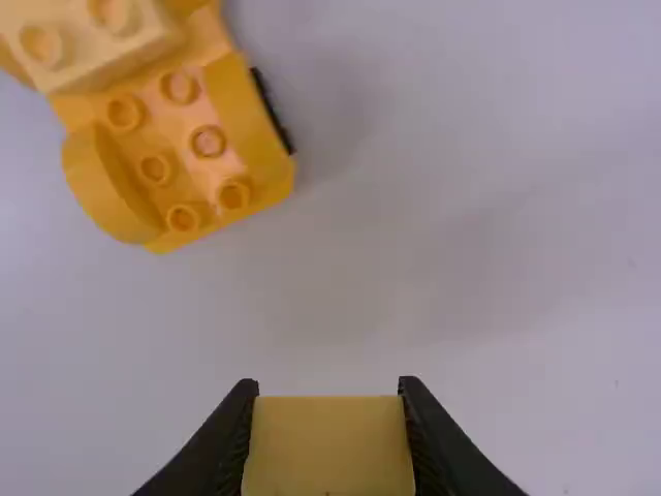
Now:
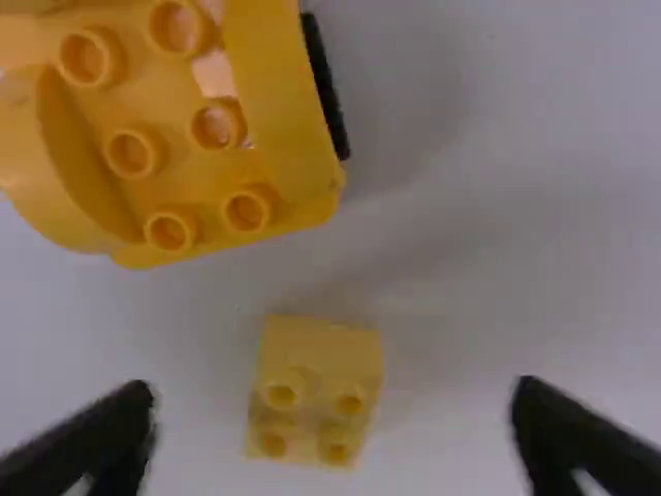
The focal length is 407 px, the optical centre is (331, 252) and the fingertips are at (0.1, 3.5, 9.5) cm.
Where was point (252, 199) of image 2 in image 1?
[235, 188]
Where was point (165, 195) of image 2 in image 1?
[178, 194]
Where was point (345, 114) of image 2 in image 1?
[290, 126]
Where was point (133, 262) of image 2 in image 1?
[161, 246]
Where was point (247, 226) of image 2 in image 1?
[234, 206]
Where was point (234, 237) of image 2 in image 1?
[227, 215]
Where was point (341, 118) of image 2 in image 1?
[288, 128]
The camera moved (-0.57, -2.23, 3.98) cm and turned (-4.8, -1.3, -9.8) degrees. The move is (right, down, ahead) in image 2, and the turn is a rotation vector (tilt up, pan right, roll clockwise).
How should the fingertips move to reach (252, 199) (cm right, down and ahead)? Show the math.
Same point in image 1: (235, 188)
Lens distortion: small
Without the rotation = (235, 188) rotated by (4.8, 1.3, 9.8) degrees = (258, 138)
Shift in y = 138 - 199 = -61 px
Pixels from centre = 138 - 252 = -114 px
Depth = (focal length · move down - pixels from centre · move ahead) / shift = (407 · (-2.23) - (-114) · 3.98) / (-61) = (-907.61 - (-453.72)) / (-61) = -453.89 / (-61) = 7.4 cm
Right of the camera = (x - centre x) · depth / focal length = (252 - 331) · 7.4 / 407 = -1.4 cm
Down from the camera = (y - centre y) · depth / focal length = (199 - 252) · 7.4 / 407 = -1.0 cm
From the fingertips = (right, down, depth) - fingertips = (-1.4, -1.0, 7.4) - (0.1, 3.5, 9.5) = (-1.5, -4.5, -2.1) cm
If I closed now, would that point be between the fingertips? no
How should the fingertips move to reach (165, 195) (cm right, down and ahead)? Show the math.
Same point in image 1: (178, 194)
Lens distortion: small
Without the rotation = (178, 194) rotated by (4.8, 1.3, 9.8) degrees = (201, 135)
Shift in y = 135 - 195 = -60 px
Pixels from centre = 135 - 252 = -117 px
Depth = (focal length · move down - pixels from centre · move ahead) / shift = (407 · (-2.23) - (-117) · 3.98) / (-60) = (-907.61 - (-465.66)) / (-60) = -441.95 / (-60) = 7.4 cm
Right of the camera = (x - centre x) · depth / focal length = (165 - 331) · 7.4 / 407 = -3.0 cm
Down from the camera = (y - centre y) · depth / focal length = (195 - 252) · 7.4 / 407 = -1.0 cm
From the fingertips = (right, down, depth) - fingertips = (-3.0, -1.0, 7.4) - (0.1, 3.5, 9.5) = (-3.1, -4.5, -2.1) cm
If I closed now, would that point be between the fingertips? no
